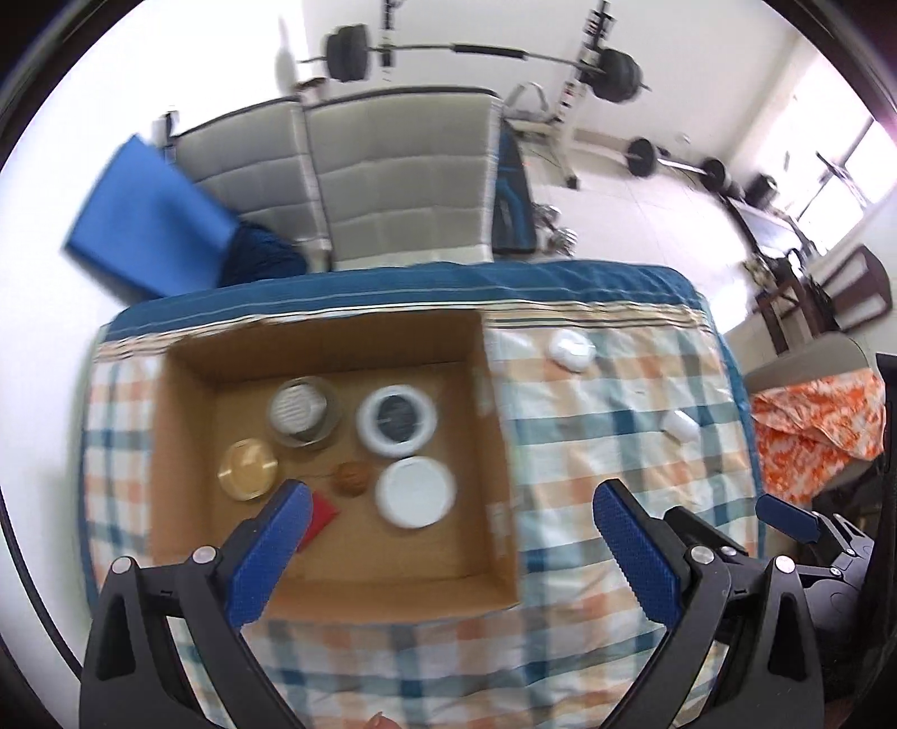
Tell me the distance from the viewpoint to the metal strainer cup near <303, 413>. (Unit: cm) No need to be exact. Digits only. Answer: 31
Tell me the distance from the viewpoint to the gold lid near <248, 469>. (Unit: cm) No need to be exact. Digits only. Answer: 31
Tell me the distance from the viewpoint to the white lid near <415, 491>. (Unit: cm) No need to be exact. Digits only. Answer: 30
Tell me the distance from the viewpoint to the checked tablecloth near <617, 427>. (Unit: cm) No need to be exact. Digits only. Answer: 37
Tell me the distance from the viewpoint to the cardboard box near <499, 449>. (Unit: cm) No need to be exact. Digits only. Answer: 26
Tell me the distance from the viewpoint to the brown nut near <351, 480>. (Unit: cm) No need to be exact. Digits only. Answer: 33
